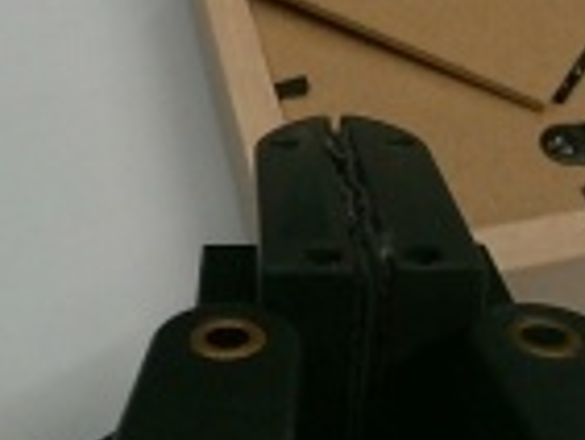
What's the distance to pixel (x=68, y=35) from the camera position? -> 8.9 inches
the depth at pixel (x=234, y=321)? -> 3.0 inches
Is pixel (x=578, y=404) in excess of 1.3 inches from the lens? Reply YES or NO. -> YES
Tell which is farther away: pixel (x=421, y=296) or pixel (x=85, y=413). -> pixel (x=85, y=413)
